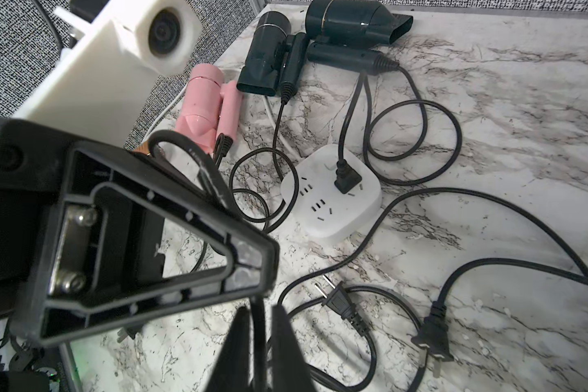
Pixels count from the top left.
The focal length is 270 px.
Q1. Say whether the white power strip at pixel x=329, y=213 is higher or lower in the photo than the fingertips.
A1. higher

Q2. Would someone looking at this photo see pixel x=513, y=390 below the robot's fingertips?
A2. yes

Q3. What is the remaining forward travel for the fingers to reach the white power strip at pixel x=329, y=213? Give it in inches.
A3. 7.6 inches

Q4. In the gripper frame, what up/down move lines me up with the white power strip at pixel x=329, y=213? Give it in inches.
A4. 3.6 inches down

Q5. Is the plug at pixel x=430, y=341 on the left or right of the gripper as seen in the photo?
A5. right

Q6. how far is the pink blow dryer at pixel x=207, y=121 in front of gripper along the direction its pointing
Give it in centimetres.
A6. 38.3 centimetres

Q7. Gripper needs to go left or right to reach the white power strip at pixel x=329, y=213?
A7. right

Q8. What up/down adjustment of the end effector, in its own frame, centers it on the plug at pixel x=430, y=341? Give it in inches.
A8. 5.2 inches down

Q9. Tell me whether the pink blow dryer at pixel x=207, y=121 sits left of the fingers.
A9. yes

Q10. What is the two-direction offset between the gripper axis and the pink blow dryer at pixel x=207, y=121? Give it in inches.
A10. 3.7 inches left, 2.1 inches down

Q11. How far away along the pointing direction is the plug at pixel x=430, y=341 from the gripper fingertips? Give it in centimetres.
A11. 8.1 centimetres

